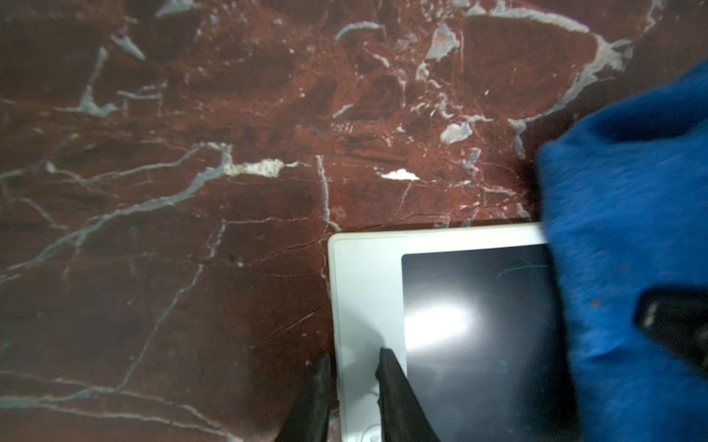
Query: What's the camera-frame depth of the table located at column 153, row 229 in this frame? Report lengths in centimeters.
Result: 8.7 cm.
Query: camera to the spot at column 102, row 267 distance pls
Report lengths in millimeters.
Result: 85 mm.
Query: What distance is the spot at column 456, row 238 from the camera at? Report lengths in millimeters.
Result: 97 mm.
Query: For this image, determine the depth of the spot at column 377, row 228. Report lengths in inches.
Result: 3.8 in.
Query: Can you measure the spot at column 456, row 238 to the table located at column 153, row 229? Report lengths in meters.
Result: 0.111 m.
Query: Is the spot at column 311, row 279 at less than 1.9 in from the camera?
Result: No.
